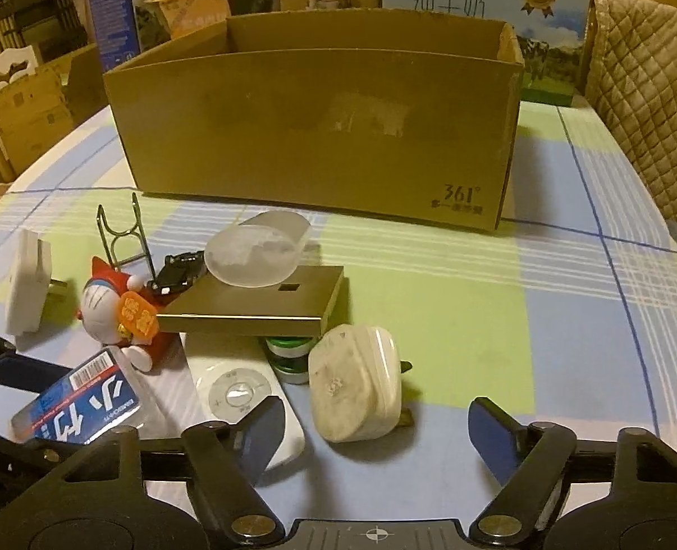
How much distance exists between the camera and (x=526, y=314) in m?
0.237

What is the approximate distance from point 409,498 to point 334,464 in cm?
3.8

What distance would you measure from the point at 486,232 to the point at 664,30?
1.820 feet

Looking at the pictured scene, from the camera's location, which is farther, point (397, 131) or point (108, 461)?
point (397, 131)

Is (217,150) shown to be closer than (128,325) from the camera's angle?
No

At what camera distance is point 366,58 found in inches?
9.16

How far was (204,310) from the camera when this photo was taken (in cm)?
20.5

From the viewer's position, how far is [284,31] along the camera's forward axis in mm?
426

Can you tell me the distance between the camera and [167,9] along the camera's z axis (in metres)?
0.458

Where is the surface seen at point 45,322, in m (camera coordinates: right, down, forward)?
(-0.221, 0.031, 0.258)

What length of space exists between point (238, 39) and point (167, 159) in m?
0.218

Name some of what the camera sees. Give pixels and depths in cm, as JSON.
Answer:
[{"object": "dirty white plug adapter", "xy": [355, 382], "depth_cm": 16.8}, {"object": "green bottle", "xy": [291, 357], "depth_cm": 20.2}, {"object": "checked cloth", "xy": [546, 309], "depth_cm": 23.9}, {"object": "open cardboard box", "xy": [321, 124], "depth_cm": 27.4}, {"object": "quilted chair", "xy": [675, 113], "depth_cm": 49.4}]

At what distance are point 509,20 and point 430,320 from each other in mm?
433

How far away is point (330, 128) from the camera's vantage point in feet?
0.904

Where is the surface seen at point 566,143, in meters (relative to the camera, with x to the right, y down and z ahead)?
(0.254, -0.154, 0.410)

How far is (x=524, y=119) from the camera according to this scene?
18.03 inches

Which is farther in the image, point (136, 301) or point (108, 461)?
point (136, 301)

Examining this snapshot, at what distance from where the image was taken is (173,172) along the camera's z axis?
0.345 metres
